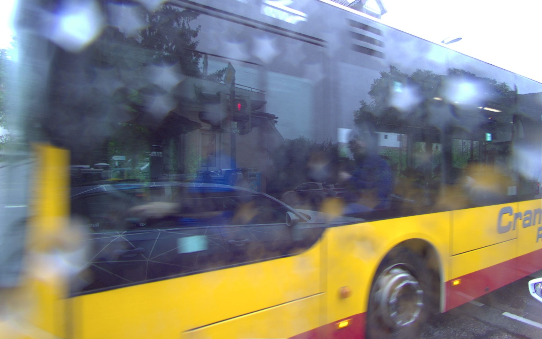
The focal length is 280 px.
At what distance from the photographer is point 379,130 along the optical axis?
8.11 feet

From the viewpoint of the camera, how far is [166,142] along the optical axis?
4.36ft

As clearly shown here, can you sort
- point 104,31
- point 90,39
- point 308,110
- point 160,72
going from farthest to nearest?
point 308,110, point 90,39, point 104,31, point 160,72

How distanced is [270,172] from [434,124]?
5327 mm

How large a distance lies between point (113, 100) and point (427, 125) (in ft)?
20.4

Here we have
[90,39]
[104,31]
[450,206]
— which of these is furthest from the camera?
[450,206]

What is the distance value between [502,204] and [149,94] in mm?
3720

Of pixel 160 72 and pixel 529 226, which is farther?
pixel 529 226

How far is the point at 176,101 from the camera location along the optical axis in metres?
1.34

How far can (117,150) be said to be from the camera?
48.0 inches

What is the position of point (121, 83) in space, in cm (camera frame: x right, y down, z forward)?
(-68, -38, 125)

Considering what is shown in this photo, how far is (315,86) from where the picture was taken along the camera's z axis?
1.83 m

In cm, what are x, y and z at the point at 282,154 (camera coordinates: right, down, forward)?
(7, -12, 201)

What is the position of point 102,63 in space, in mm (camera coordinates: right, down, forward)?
(-916, -555, 1488)

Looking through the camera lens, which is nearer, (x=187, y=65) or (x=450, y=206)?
(x=187, y=65)

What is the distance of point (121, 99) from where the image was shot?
125 centimetres

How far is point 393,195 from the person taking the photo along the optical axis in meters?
2.27

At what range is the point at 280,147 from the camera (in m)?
2.18

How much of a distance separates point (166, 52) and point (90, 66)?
770 mm

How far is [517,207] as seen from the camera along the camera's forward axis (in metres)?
3.21

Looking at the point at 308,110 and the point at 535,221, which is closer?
the point at 308,110

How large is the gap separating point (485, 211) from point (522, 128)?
23.7 feet

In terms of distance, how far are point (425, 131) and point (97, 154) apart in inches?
252
